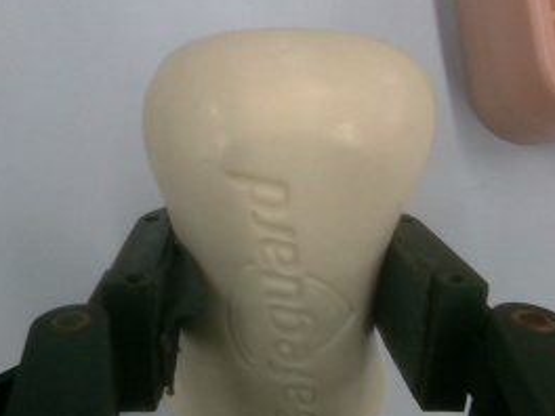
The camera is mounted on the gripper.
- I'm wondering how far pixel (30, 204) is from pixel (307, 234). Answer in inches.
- about 4.3 in
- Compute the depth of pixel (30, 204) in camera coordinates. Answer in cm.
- about 14.3 cm
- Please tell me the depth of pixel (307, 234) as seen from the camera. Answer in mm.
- about 78 mm
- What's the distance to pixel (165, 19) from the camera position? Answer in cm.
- about 14.7 cm
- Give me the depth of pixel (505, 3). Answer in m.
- about 0.137 m
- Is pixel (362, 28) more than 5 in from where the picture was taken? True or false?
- true
